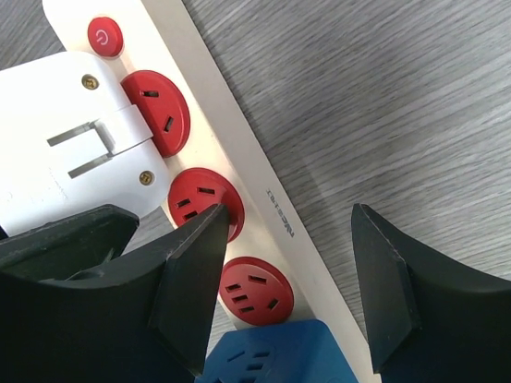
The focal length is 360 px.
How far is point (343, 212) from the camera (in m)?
0.169
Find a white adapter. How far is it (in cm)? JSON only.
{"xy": [78, 151], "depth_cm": 12.5}
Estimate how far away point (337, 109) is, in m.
0.154
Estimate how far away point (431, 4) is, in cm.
13.0
